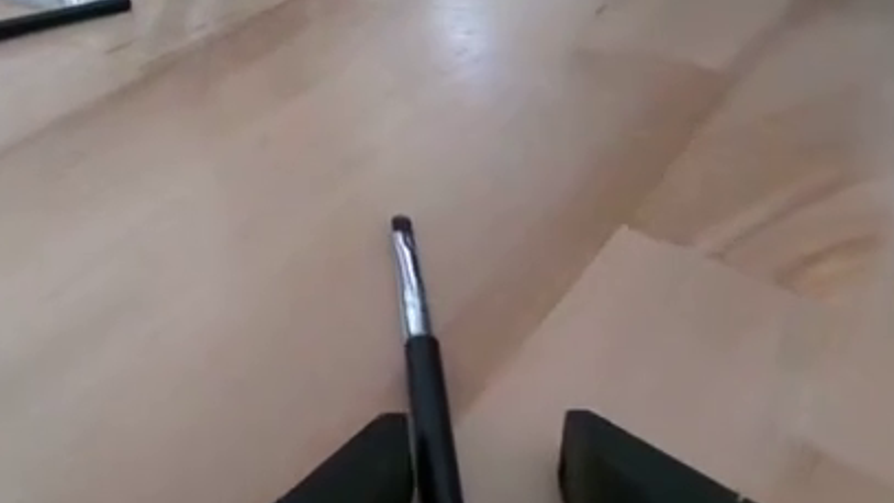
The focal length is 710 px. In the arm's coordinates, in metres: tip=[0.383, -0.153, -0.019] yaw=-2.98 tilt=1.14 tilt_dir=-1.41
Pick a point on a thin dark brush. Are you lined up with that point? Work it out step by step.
Thin dark brush: at (422, 400)
Where the gripper would land if lowered straight down: (488, 454)
Offset right in the picture ≈ -0.010 m
Offset up in the picture ≈ 0.008 m
Picture right, in the arm's axes = (cos(yaw), sin(yaw)) = (cos(-2.98), sin(-2.98)) = (-0.987, -0.161)
Picture up, in the arm's axes = (-sin(yaw), cos(yaw)) = (0.161, -0.987)
Move = offset right · picture right + offset up · picture up = -0.010 · (-0.987, -0.161) + 0.008 · (0.161, -0.987) = (0.011, -0.006) m
Goal = tip + move = (0.383, -0.153) + (0.011, -0.006) = (0.394, -0.159) m
Distance to move = √(0.011² + (-0.006)²) = 0.013 m
Lined up (within 0.02 m)? 0.013 < 0.02, so yes
